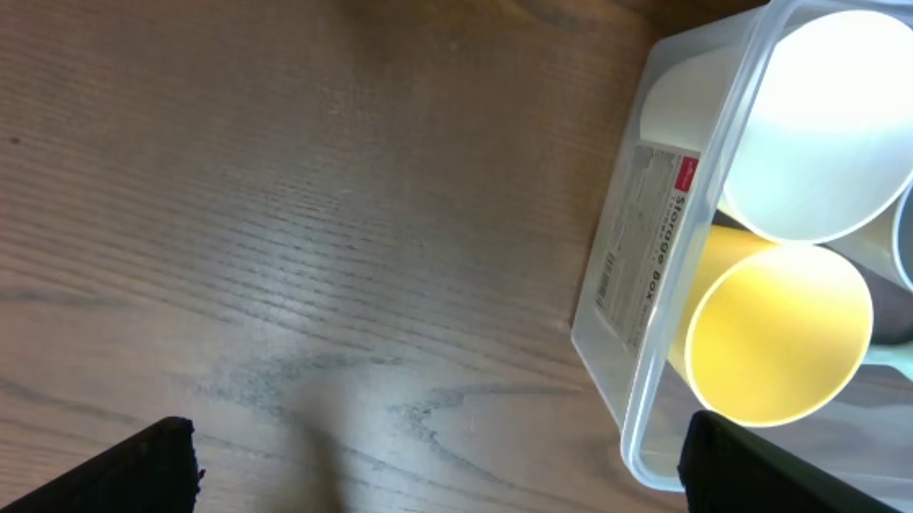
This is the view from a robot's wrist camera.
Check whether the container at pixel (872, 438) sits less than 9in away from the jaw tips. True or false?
false

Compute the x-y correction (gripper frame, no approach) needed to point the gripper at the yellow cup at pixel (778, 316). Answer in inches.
6.1in right, then 2.1in down

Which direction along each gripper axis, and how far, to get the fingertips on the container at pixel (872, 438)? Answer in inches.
11.2in right, then 7.1in down, then 7.1in forward

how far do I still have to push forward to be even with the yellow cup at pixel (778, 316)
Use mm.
125mm

